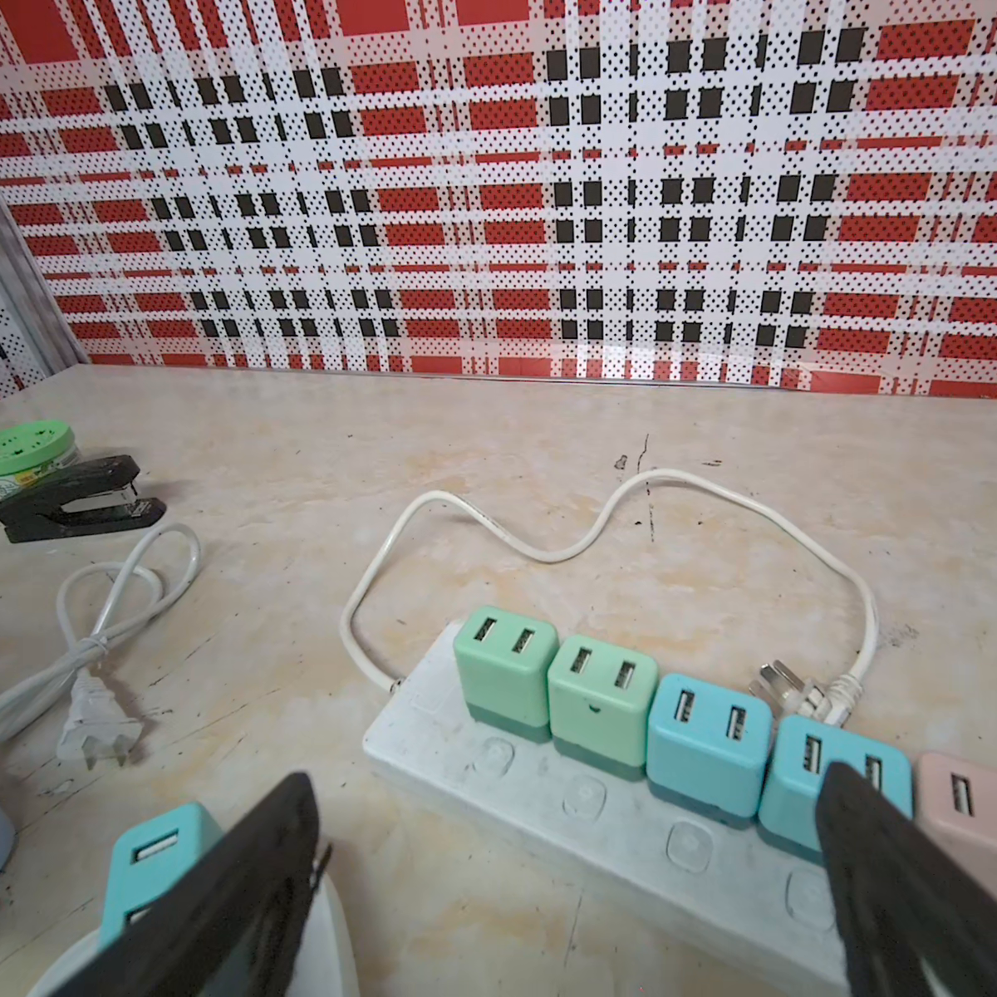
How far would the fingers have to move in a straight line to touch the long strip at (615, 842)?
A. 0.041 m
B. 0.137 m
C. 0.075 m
B
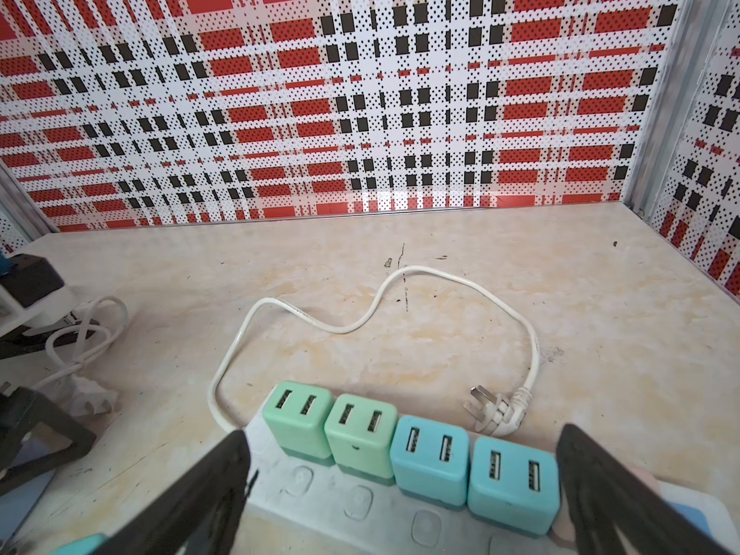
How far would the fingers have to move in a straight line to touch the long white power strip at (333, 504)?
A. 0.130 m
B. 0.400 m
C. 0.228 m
A
